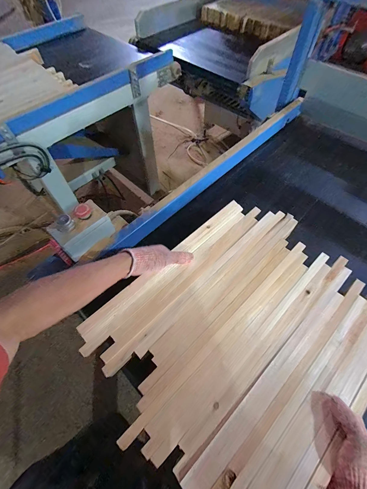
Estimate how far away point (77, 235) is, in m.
0.528
